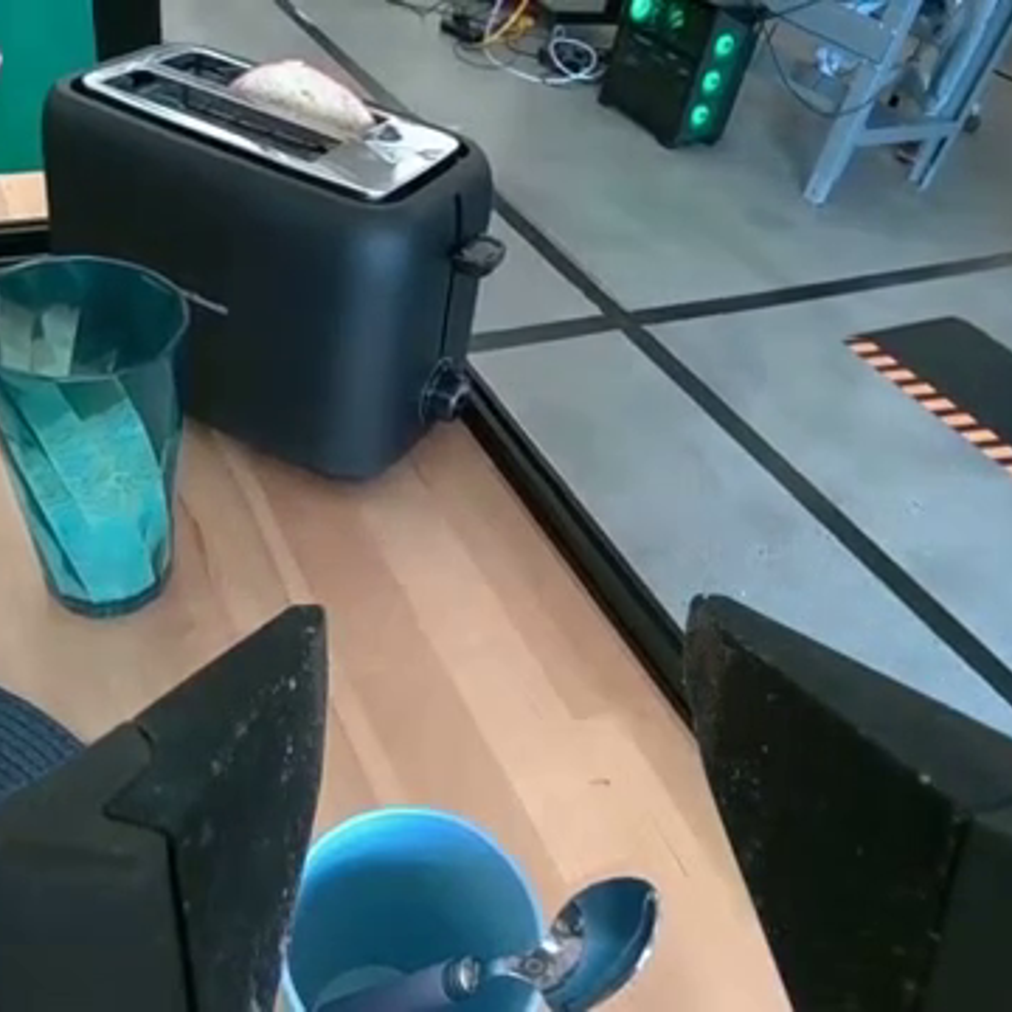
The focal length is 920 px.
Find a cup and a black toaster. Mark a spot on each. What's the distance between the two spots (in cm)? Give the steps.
Cup: at (74, 324), depth ≈ 40.6 cm
Black toaster: at (310, 229), depth ≈ 43.4 cm
Difference in the image plane ≈ 11.4 cm
Depth difference = 43.4 - 40.6 = 2.8 cm
Distance = √(difference in the image plane² + depth difference²) = √(11.4² + 2.8²) = 11.7 cm
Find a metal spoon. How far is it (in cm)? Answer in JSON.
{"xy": [586, 959], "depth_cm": 23.3}
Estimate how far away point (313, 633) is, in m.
0.097
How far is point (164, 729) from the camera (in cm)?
7.3
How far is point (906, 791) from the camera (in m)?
0.065
